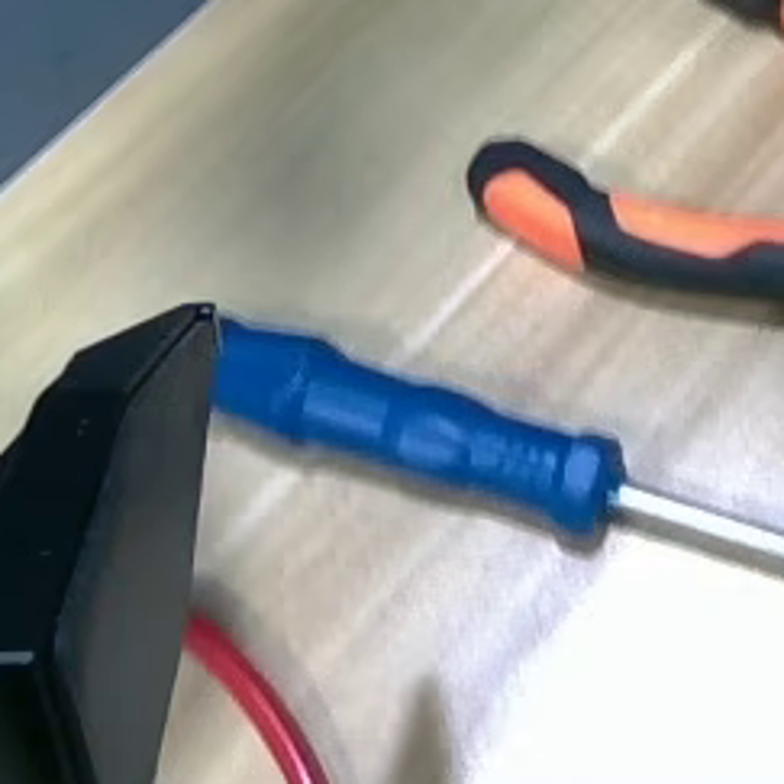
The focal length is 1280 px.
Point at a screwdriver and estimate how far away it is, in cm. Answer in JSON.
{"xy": [295, 388], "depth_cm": 23.7}
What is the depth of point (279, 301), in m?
0.262
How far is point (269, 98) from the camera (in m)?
0.284
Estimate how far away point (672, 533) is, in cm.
22.8
